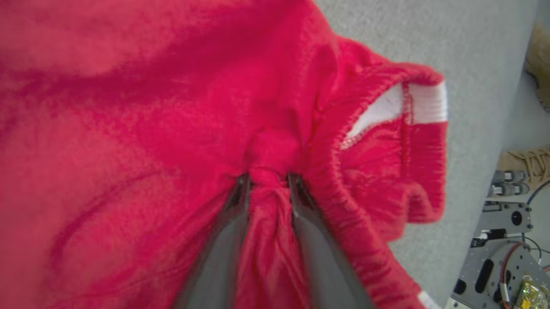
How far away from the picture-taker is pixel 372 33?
128 millimetres

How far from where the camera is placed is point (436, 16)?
142mm
